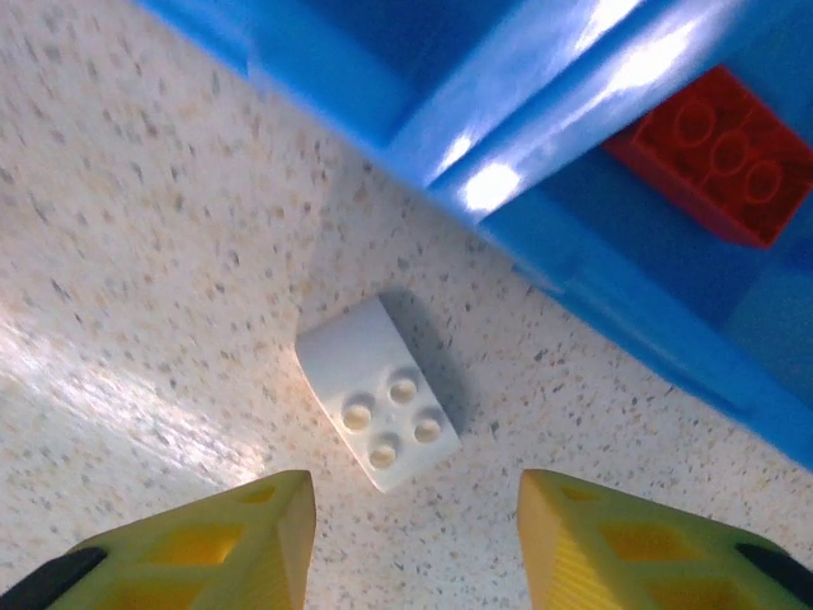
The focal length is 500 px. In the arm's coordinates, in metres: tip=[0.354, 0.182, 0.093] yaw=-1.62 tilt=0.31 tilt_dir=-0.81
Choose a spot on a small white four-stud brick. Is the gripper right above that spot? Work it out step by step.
Small white four-stud brick: at (381, 413)
Going straight down, the gripper lands at: (370, 379)
Offset right in the image ≈ 0.004 m
Offset up in the image ≈ -0.012 m
Image right, in the arm's axes = (cos(yaw), sin(yaw)) = (cos(-1.62), sin(-1.62)) = (-0.049, -0.999)
Image up, in the arm's axes = (-sin(yaw), cos(yaw)) = (0.999, -0.049)
Move = offset right · image right + offset up · image up = 0.004 · (-0.049, -0.999) + (-0.012) · (0.999, -0.049) = (-0.012, -0.003) m
Target = tip + move = (0.354, 0.182) + (-0.012, -0.003) = (0.342, 0.179) m
Distance to move = √((-0.012)² + (-0.003)²) = 0.012 m
Lined up (within 0.02 m)? 0.012 < 0.02, so yes
